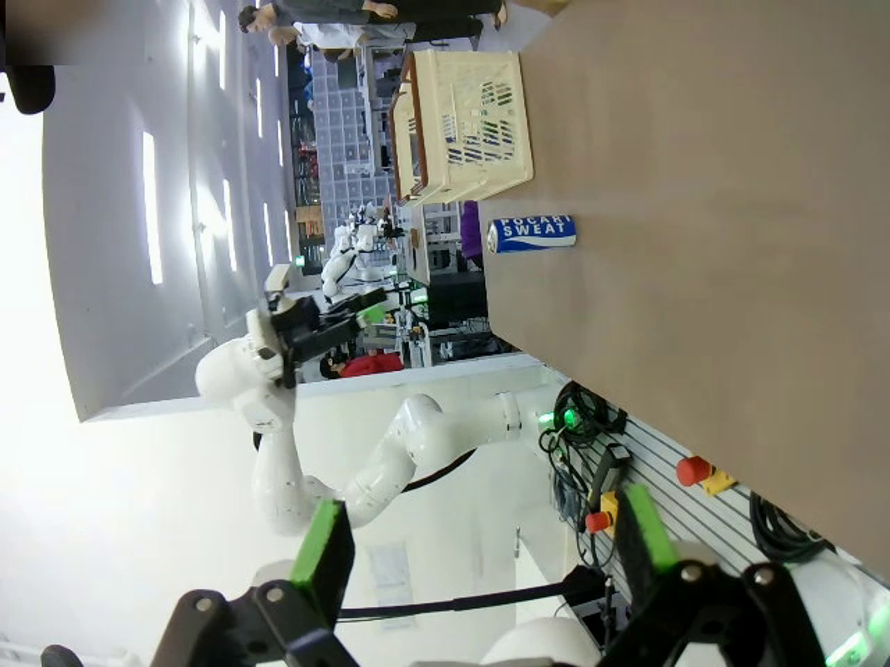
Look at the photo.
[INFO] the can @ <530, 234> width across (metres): 0.050
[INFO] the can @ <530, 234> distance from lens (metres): 0.721
